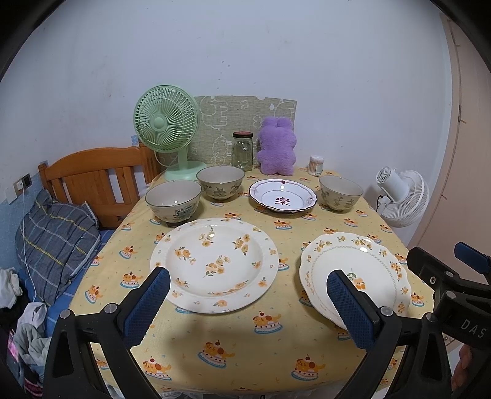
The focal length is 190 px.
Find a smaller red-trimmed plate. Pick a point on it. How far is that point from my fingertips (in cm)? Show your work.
Where the fingertips would meet: at (247, 263), depth: about 13.1 cm
Smaller red-trimmed plate: at (282, 199), depth: about 50.2 cm
Ahead = object depth - fingertip depth = 50.2 - 13.1 = 37.1 cm
Right of the fingertips: about 9.5 cm
Down from the fingertips: about -7.3 cm
Distance = sqrt(ahead^2 + right^2 + down^2) = sqrt(37.1^2 + 9.5^2 + (-7.3)^2) = 39.0 cm
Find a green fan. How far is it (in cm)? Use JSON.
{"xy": [166, 123], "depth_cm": 44.5}
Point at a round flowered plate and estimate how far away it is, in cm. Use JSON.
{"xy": [215, 264], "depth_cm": 30.8}
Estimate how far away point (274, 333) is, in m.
0.21
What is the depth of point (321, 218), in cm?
44.4
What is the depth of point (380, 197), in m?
0.69
